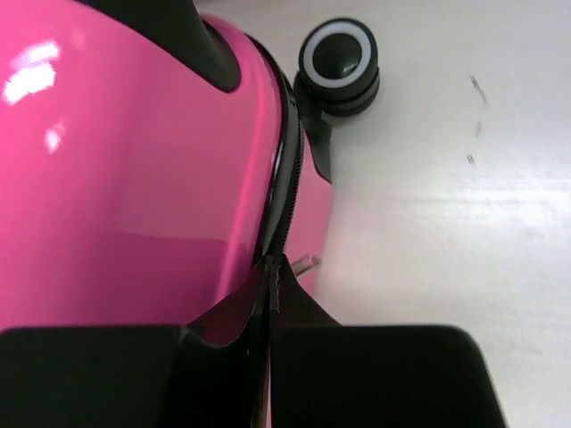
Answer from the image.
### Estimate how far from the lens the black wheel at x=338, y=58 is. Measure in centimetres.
24.1 centimetres

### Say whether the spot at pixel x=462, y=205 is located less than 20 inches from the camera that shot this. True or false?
true

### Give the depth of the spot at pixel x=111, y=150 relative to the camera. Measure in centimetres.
9.9 centimetres

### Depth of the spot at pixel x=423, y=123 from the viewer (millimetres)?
255 millimetres

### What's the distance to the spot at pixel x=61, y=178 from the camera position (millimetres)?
94 millimetres

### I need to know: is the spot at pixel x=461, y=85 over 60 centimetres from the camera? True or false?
false

